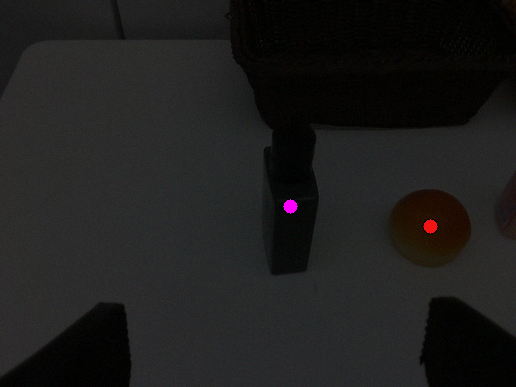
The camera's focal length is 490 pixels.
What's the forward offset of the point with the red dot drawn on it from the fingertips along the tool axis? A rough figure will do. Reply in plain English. It's 264 mm.
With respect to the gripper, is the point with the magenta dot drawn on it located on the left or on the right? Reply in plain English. Right for the point with the magenta dot drawn on it.
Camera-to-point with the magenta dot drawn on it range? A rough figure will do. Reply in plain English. It's roughly 342 mm from the lens.
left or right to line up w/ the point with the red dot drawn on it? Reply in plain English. The answer is right.
